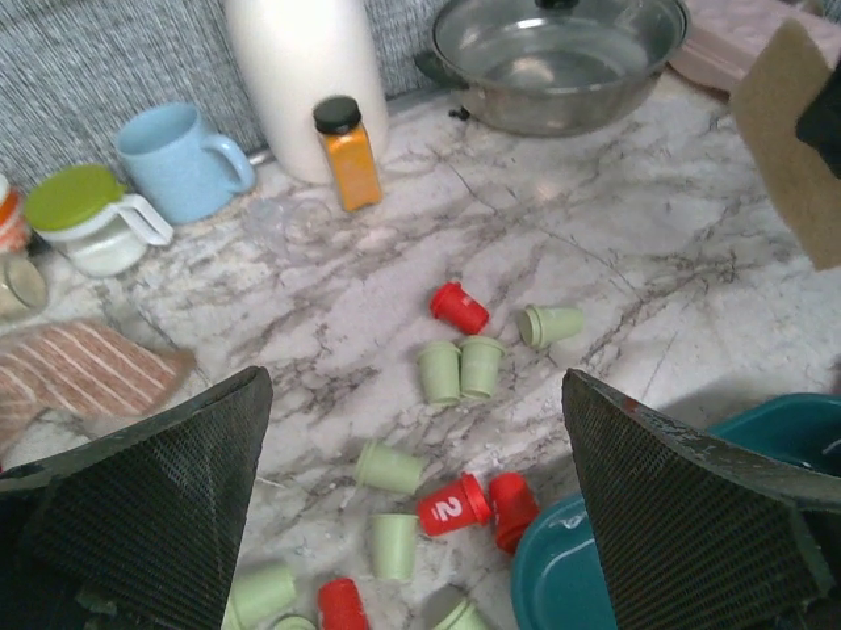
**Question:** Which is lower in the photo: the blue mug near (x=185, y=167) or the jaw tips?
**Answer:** the jaw tips

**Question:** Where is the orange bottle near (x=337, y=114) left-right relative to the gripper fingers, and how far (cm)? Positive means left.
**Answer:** +6.7

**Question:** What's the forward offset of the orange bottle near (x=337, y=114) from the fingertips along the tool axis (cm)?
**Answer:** 34.5

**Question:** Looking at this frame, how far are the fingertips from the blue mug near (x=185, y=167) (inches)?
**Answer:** 17.4

